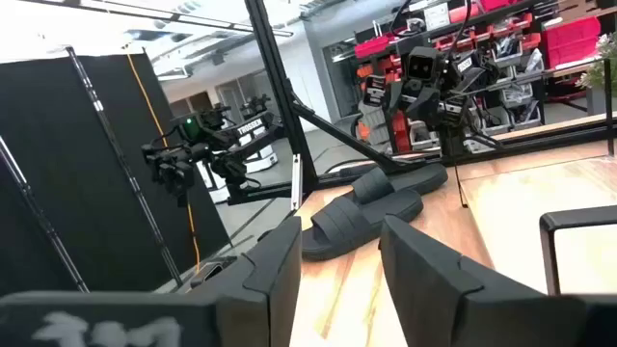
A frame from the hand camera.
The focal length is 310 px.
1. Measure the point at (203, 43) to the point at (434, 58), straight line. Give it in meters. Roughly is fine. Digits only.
4.6
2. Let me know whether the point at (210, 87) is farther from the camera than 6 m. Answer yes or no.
no
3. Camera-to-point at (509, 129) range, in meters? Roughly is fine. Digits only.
2.0
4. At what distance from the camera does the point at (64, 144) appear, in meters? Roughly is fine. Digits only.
1.8
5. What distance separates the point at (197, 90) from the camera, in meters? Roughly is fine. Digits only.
4.5
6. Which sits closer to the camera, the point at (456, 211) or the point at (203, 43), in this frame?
point at (456, 211)
